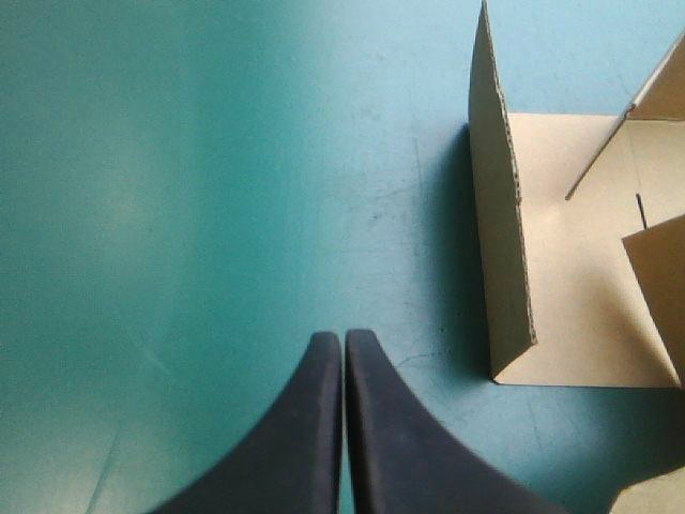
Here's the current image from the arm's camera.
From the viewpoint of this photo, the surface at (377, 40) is 0.409 m away.
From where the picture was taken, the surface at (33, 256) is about 0.324 m away.
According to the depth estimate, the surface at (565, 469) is 0.280 m from the camera.
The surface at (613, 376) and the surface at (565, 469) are 0.060 m apart.
